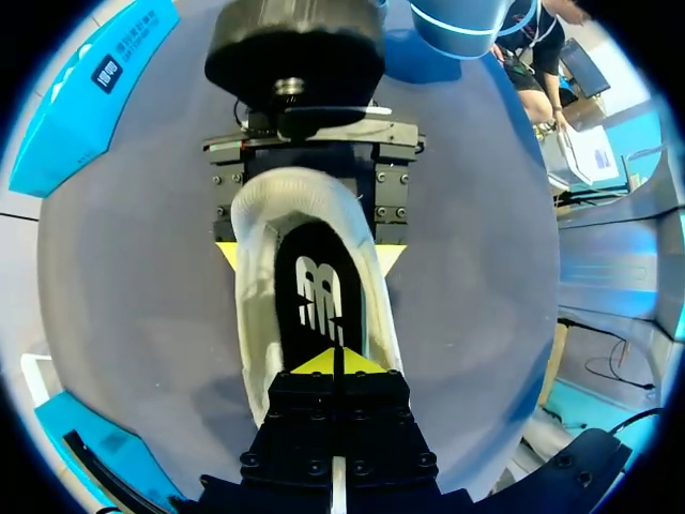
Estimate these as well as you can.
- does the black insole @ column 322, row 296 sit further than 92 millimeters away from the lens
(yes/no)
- Yes.
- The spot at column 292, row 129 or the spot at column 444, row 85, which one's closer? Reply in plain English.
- The spot at column 292, row 129 is nearer.
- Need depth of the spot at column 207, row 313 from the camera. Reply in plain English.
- Depth: 170 millimeters.
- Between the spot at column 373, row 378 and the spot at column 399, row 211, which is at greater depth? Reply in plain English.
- The spot at column 399, row 211, it's more distant.
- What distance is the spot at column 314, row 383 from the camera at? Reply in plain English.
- That's 76 millimeters.
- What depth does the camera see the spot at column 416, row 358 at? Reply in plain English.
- It's about 191 millimeters away.
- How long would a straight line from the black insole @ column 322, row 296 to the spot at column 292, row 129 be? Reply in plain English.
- I'd say 99 millimeters.
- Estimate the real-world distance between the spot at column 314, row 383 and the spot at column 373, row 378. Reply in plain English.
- I get 23 millimeters.
